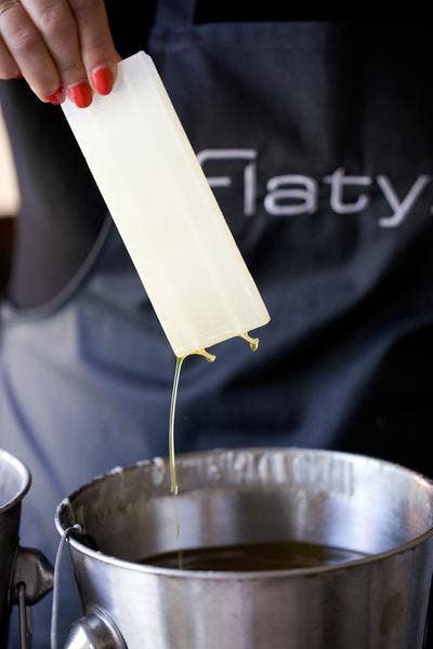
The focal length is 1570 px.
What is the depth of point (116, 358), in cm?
127.1
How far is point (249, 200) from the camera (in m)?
1.218
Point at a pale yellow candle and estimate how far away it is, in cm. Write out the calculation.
Pixel: (167, 212)
Edge pixels: (119, 65), (223, 340)
Span in pixels = sqrt((223 - 119)^2 + (340 - 65)^2) = 294 px
Real span: about 17.0 cm
Distance = focal length * real span / span in pixels = 1570 * 17.0 / 294 = 90.8 cm
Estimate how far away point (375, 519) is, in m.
0.967
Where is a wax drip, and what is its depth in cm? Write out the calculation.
Pixel: (173, 411)
Edge pixels: (170, 491), (189, 354)
Span in pixels = sqrt((189 - 170)^2 + (491 - 354)^2) = 138 px
Real span: about 8.7 cm
Distance = focal length * real span / span in pixels = 1570 * 8.7 / 138 = 99.0 cm
